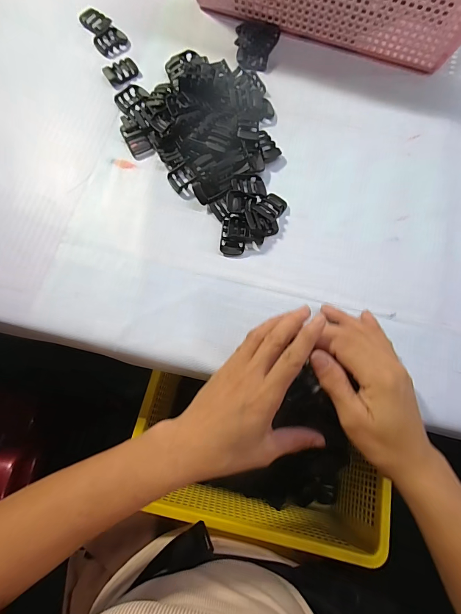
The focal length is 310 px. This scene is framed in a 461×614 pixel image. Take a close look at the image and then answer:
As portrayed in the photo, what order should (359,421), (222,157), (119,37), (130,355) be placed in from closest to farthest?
1. (359,421)
2. (130,355)
3. (222,157)
4. (119,37)

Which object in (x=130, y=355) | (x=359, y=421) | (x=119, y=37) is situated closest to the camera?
(x=359, y=421)

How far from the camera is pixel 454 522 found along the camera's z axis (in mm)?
218

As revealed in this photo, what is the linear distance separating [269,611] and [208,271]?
0.30 meters

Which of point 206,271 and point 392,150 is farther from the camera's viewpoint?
point 392,150

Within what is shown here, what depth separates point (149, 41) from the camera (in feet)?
1.32

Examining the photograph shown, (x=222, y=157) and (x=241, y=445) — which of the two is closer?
(x=241, y=445)

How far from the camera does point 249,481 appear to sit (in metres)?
0.43

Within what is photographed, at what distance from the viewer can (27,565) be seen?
23.0cm

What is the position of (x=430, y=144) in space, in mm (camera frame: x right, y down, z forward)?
(226, -185, 356)

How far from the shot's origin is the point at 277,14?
15.18 inches

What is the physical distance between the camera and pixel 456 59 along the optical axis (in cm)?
39.1

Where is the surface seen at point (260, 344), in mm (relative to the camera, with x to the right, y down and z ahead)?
(25, 31, 262)

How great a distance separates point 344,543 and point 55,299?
401mm

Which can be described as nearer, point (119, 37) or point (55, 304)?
point (55, 304)

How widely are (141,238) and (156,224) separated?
0.02 m

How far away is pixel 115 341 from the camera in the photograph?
29.5cm

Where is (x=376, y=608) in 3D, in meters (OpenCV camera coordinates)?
(0.143, 0.294, 0.306)

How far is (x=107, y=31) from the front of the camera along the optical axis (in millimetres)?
395

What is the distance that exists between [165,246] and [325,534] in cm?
36.9

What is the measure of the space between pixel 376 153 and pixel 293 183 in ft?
0.33

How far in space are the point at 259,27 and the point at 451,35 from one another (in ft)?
0.72

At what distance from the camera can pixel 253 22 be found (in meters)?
0.40
